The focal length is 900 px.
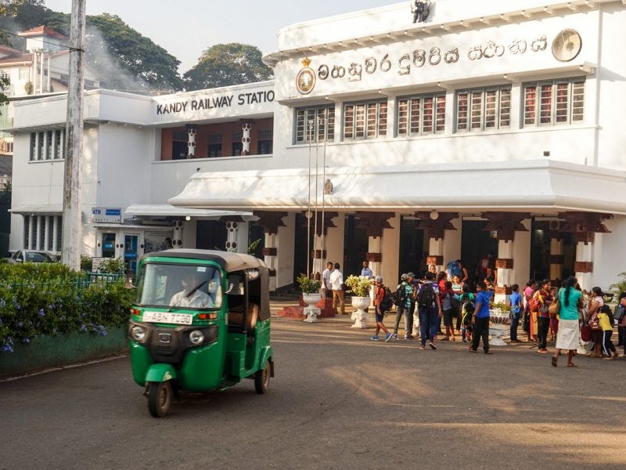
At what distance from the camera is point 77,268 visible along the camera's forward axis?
686 inches

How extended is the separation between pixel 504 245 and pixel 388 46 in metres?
7.77

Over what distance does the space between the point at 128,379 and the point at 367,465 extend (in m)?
6.21

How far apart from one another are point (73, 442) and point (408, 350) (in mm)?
10116

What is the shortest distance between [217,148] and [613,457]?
29.9 m

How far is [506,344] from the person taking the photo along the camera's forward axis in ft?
67.7

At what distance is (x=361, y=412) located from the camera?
1164 cm

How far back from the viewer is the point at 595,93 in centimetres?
2410

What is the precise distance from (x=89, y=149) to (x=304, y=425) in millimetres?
29906

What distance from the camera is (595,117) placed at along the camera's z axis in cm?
2413

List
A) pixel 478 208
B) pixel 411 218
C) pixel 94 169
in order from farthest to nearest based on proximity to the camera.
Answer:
pixel 94 169 → pixel 411 218 → pixel 478 208

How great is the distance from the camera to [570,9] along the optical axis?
2433cm

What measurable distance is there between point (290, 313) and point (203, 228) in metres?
13.4

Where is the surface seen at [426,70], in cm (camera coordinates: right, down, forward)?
(343, -500, 2731)

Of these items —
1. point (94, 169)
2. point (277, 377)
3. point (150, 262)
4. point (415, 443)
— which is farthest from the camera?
point (94, 169)

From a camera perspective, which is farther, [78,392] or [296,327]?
[296,327]

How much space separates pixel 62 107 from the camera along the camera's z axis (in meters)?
39.3

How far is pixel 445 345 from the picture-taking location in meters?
19.9

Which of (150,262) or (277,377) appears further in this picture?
(277,377)

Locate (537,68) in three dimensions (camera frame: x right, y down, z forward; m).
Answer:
(6.19, -4.58, 24.74)

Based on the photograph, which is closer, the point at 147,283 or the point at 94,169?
the point at 147,283

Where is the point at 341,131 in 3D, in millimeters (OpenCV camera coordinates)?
(951, -3452, 29993)

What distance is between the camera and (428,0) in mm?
27391
